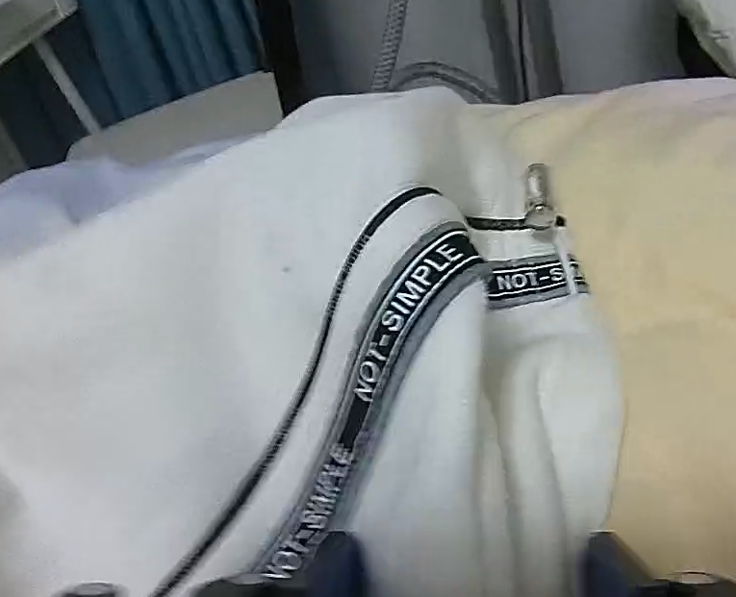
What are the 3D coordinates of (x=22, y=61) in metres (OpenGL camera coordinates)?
(-0.831, 0.576, -1.506)

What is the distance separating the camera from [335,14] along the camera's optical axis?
1279 mm

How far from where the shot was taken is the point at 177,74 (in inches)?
58.01

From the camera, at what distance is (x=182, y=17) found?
1.390 m

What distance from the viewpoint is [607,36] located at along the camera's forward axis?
47.97 inches

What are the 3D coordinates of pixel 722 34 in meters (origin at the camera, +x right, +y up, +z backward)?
(0.351, 0.282, -0.637)

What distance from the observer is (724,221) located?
26.4cm

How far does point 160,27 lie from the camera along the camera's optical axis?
140.6cm

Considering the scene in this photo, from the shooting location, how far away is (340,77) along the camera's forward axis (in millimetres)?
1363

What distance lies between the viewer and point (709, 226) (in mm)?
265

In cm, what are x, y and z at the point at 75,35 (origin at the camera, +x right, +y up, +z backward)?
(-68.0, 61.1, -147.7)

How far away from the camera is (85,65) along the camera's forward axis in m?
1.519
